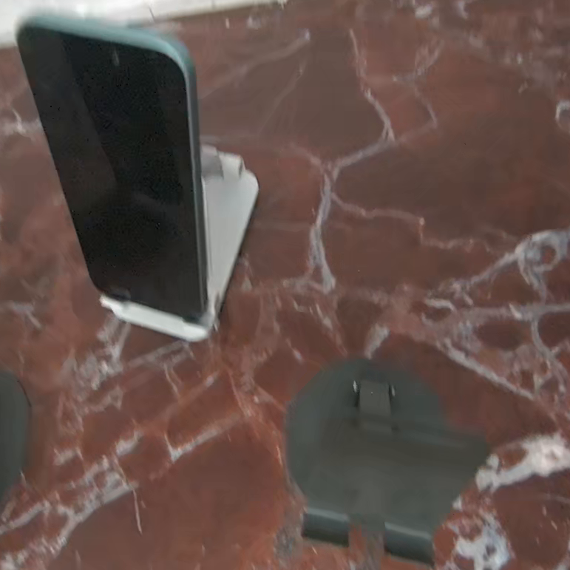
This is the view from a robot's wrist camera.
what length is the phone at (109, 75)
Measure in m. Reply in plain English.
The physical length of the phone at (109, 75) comes to roughly 0.144 m.
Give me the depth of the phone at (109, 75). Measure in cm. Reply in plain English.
The phone at (109, 75) lies at roughly 18.5 cm from the camera.
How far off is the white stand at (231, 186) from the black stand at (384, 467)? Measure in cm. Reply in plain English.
The direct distance between the black stand at (384, 467) and the white stand at (231, 186) works out to 19.1 cm.
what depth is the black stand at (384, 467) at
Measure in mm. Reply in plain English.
The black stand at (384, 467) is at a depth of 194 mm.
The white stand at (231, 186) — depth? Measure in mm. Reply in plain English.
Looking through the camera, the white stand at (231, 186) is about 318 mm away.
